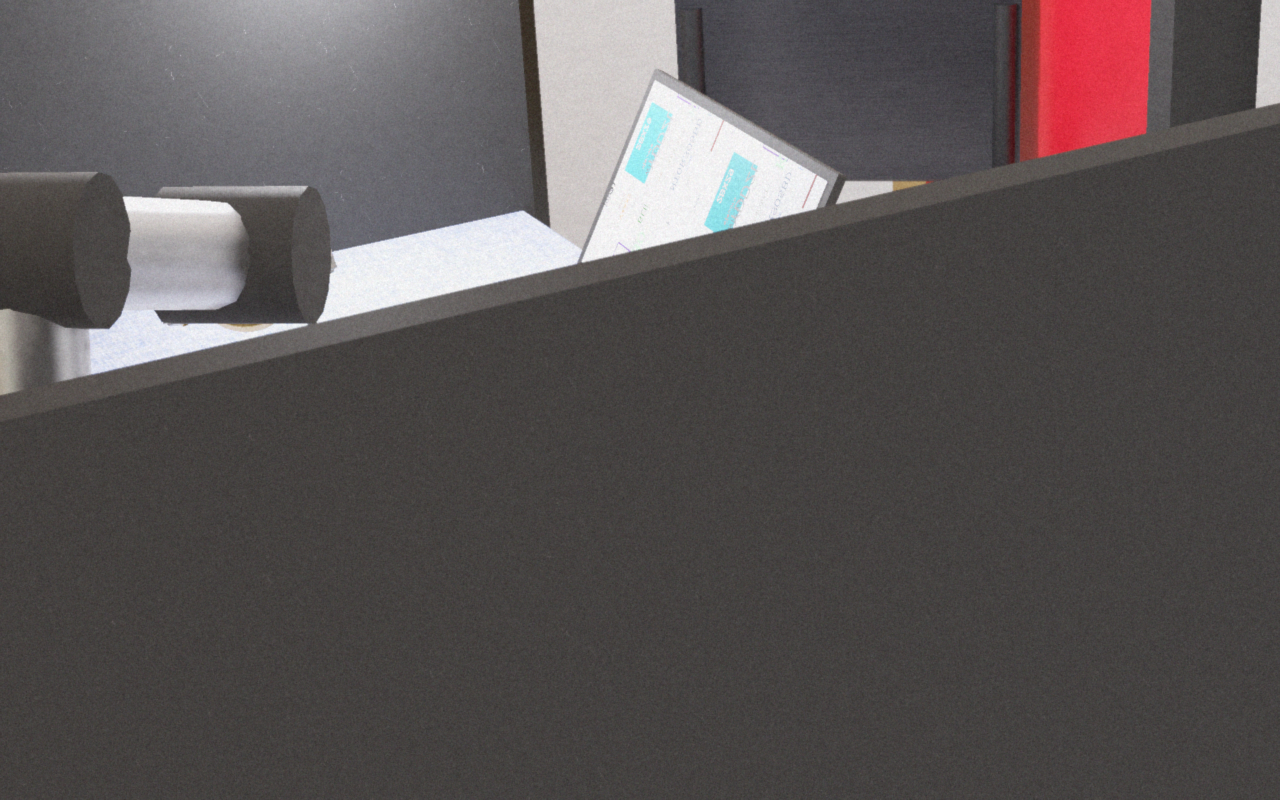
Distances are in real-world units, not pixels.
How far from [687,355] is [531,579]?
0.09 metres

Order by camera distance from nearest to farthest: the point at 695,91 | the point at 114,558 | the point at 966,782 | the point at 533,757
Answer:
the point at 114,558 < the point at 533,757 < the point at 966,782 < the point at 695,91

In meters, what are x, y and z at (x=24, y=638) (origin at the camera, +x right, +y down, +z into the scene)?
(-0.187, 0.073, 0.703)

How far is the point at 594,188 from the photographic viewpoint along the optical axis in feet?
15.62

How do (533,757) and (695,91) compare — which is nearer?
(533,757)

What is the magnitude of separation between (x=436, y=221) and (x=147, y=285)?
81.5 cm

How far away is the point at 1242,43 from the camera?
2.56m

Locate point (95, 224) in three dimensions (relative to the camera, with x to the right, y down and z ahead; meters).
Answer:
(-0.296, -0.095, 1.255)

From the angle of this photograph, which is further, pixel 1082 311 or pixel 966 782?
pixel 966 782

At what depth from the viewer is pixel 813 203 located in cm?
165.5

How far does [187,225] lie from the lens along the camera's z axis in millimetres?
1357

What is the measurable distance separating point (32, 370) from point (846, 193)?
3497 millimetres

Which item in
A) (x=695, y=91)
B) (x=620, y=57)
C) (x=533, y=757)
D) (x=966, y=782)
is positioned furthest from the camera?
(x=620, y=57)

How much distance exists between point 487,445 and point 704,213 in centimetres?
104.6

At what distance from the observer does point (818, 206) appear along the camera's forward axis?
164.9 centimetres

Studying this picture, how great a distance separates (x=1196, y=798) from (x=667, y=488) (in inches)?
12.61

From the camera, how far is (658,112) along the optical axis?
1885mm

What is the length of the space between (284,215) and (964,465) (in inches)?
26.11

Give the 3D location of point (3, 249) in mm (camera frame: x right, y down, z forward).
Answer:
(-339, -80, 1230)

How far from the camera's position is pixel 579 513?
0.78 meters

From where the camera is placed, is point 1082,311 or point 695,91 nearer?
point 1082,311

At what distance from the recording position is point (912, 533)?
0.85 meters

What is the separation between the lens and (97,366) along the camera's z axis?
73.84 inches
